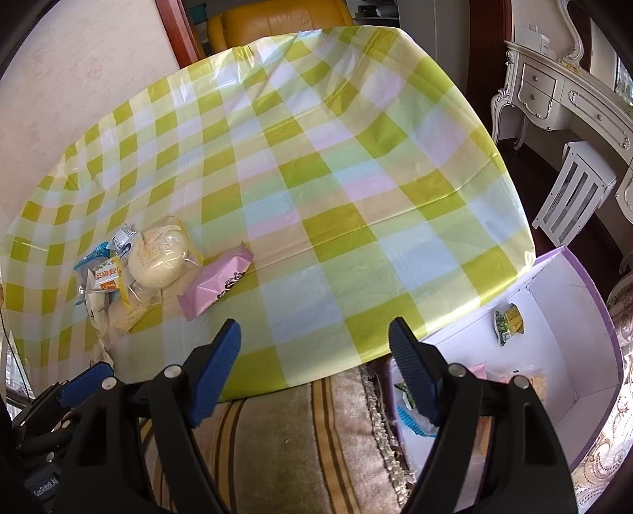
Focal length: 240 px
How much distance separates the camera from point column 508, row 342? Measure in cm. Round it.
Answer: 25 centimetres.
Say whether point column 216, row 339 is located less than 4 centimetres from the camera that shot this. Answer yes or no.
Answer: No.
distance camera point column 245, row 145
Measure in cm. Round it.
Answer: 35 centimetres.
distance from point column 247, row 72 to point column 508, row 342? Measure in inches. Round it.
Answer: 29 inches.
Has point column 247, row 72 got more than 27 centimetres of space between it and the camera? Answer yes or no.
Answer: Yes.
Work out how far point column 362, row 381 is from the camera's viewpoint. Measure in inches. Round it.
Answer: 7 inches.
